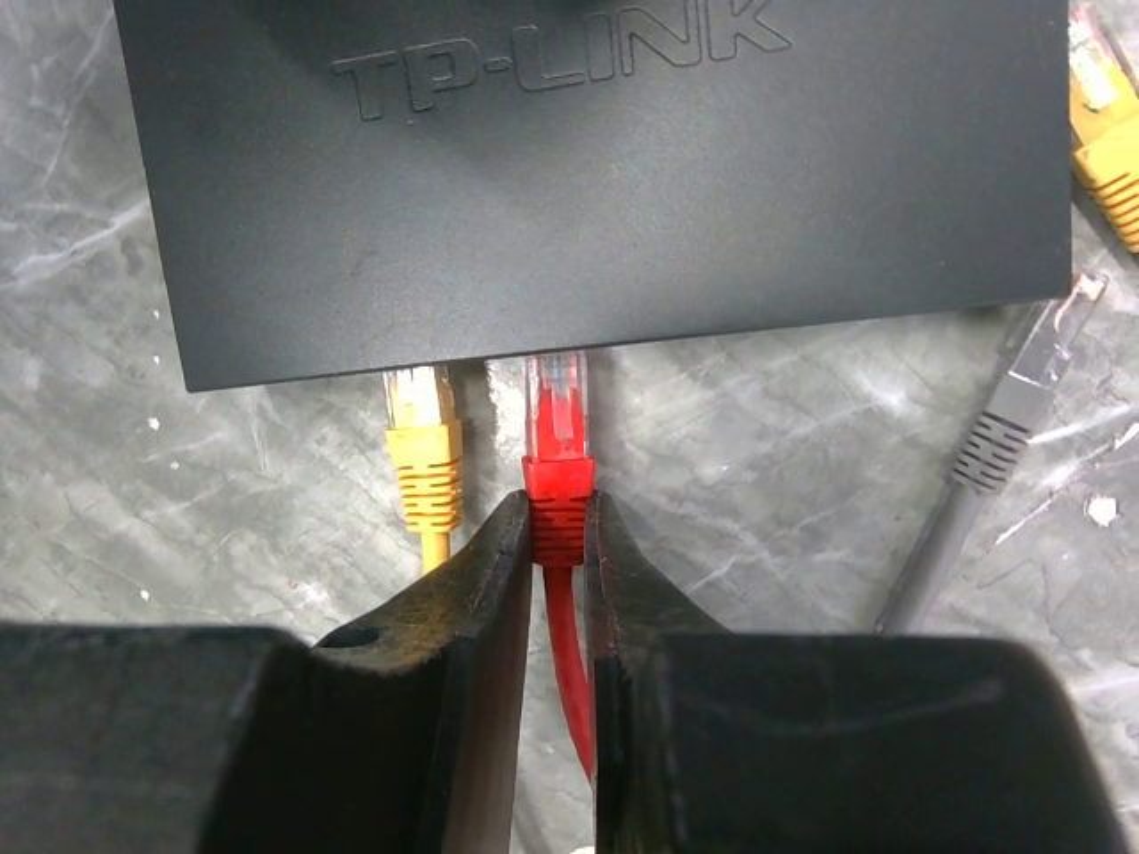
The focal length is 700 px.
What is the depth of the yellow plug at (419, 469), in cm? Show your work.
Real span ~ 1.3 cm
Edge pixels: (397, 472), (459, 466)
Apparent span = sqrt((459 - 397)**2 + (472 - 466)**2) = 62 px
Distance from the camera = focal length * real span / apparent span = 700 * 1.3 / 62 = 14.7 cm
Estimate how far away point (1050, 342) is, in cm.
12.3
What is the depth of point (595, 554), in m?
0.11
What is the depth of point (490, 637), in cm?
8.1
